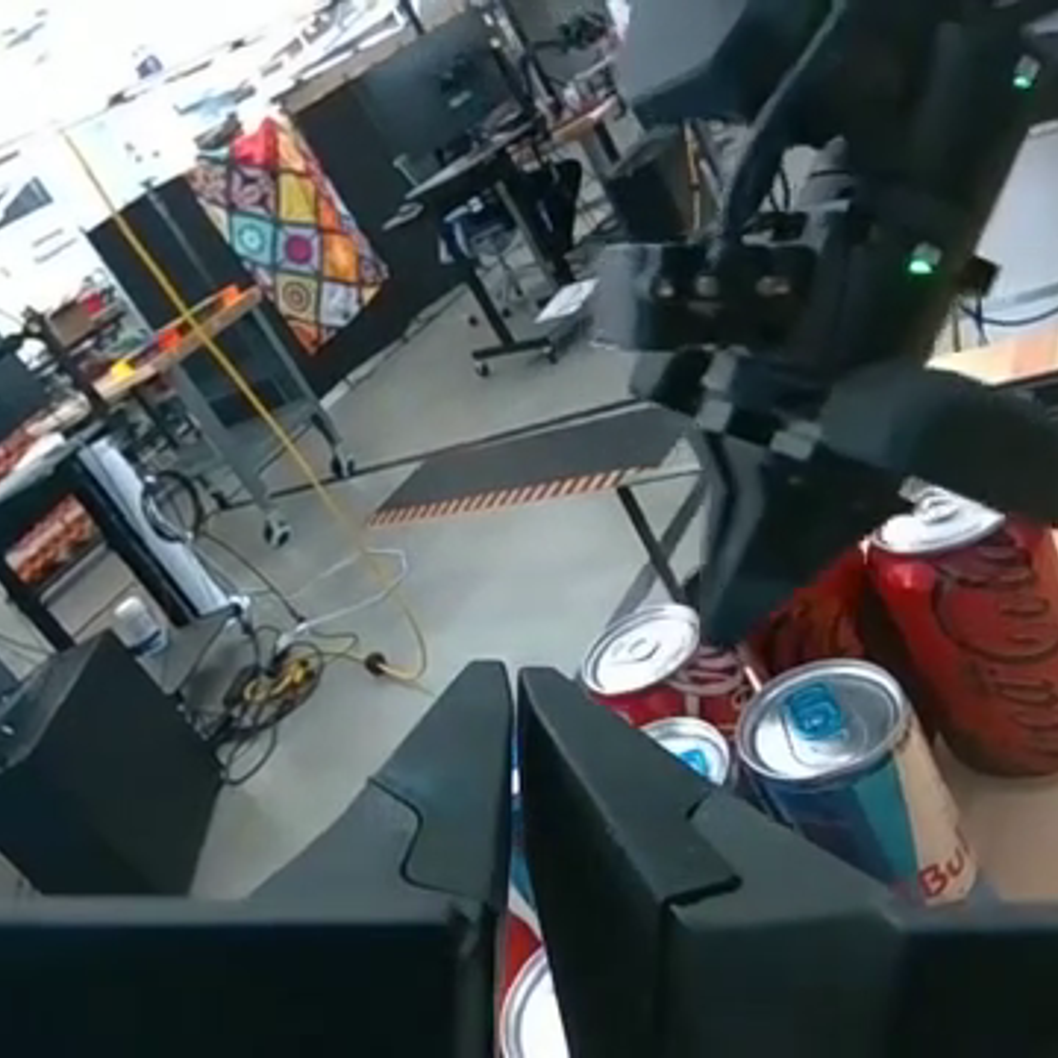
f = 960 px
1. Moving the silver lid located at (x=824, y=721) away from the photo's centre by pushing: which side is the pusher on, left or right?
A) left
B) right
A
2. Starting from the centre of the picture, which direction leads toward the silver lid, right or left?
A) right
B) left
A
